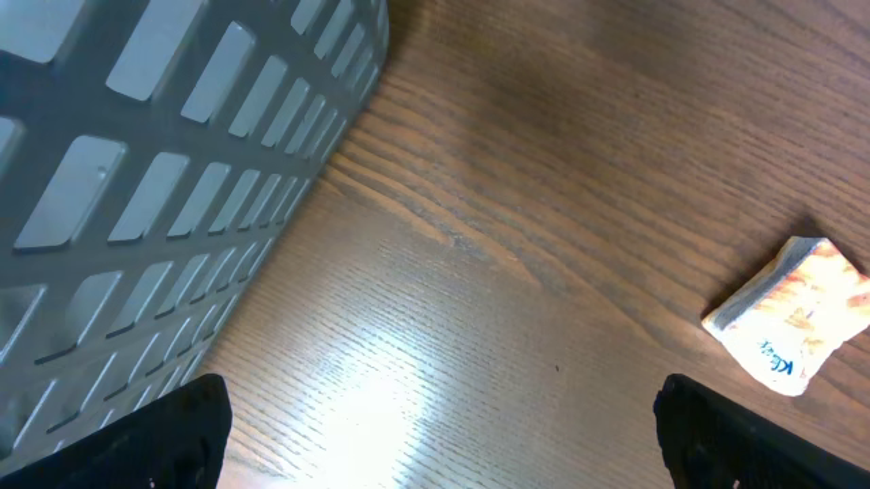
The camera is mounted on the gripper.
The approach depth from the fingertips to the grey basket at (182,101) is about 3.8 centimetres.
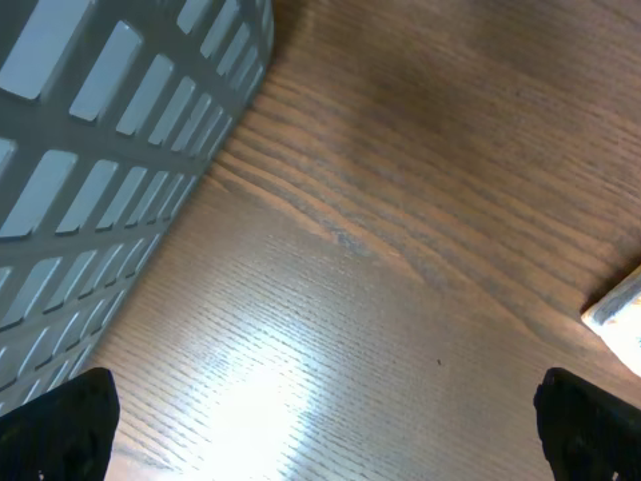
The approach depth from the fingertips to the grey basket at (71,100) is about 3.6 centimetres.
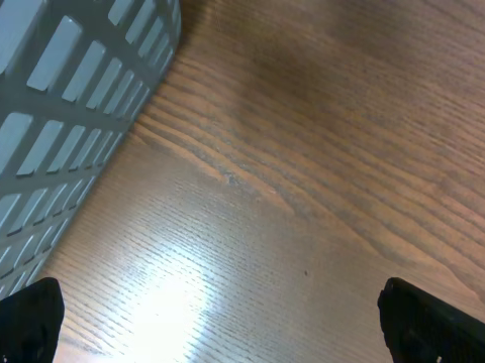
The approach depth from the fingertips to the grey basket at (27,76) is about 3.8 centimetres.
